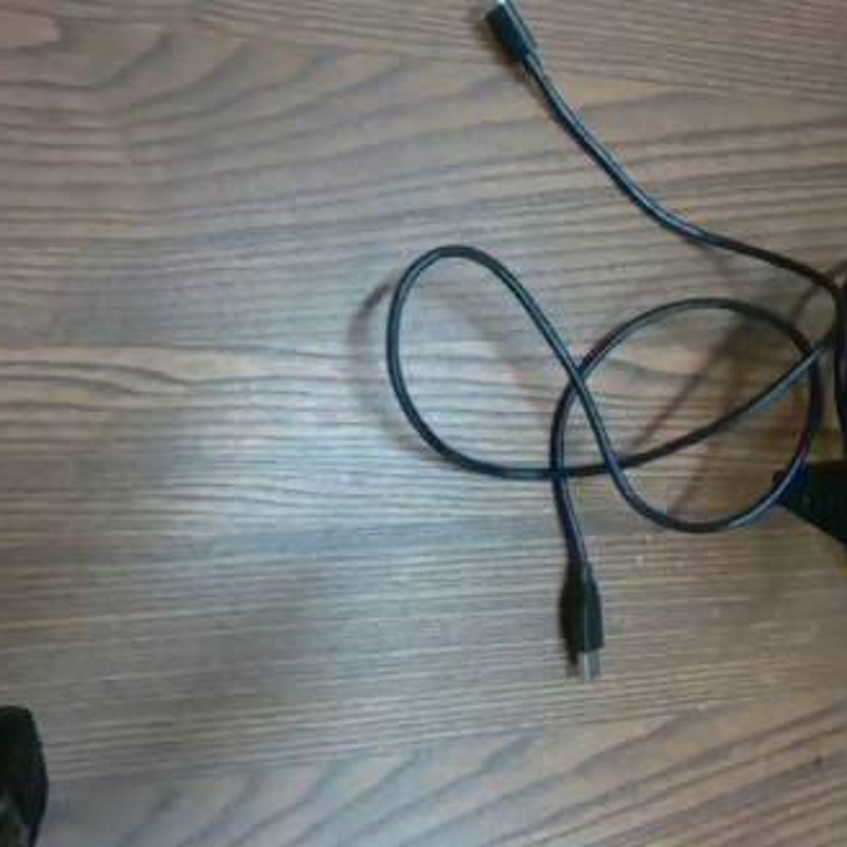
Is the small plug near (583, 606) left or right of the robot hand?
right
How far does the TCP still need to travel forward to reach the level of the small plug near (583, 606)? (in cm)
22.0cm
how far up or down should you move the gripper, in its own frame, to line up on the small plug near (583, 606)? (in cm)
13.7cm down
